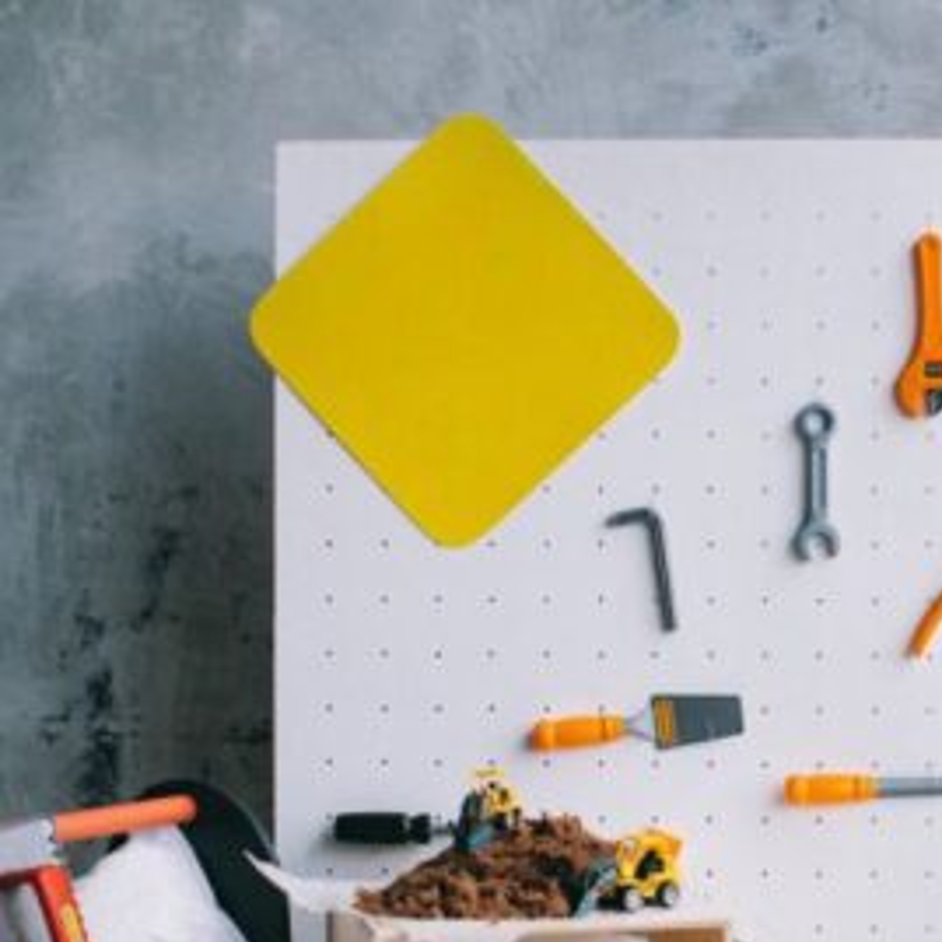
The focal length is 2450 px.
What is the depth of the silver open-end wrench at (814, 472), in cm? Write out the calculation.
Edge pixels: (815, 401), (814, 558)
Physical span parallel to the image plane ≈ 15.0 cm
Span in pixels = √((815 − 814)² + (558 − 401)²) = 157 px
Depth = focal length × physical span / span in pixels = 2450 × 15.0 / 157 = 234.1 cm
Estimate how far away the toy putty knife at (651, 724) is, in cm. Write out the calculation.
Edge pixels: (530, 727), (744, 723)
Physical span parallel to the image plane ≈ 20.4 cm
Span in pixels = √((744 − 530)² + (727 − 723)²) = 214 px
Depth = focal length × physical span / span in pixels = 2450 × 20.4 / 214 = 233.6 cm
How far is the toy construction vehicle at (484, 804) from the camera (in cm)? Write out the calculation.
Edge pixels: (488, 769), (488, 843)
Physical span parallel to the image plane ≈ 6.5 cm
Span in pixels = 843 − 769 = 74 px
Depth = focal length × physical span / span in pixels = 2450 × 6.5 / 74 = 215.2 cm
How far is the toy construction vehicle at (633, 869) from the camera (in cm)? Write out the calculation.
Edge pixels: (590, 875), (680, 874)
Physical span parallel to the image plane ≈ 7.8 cm
Span in pixels = √((680 − 590)² + (875 − 874)²) = 90 px
Depth = focal length × physical span / span in pixels = 2450 × 7.8 / 90 = 212.3 cm
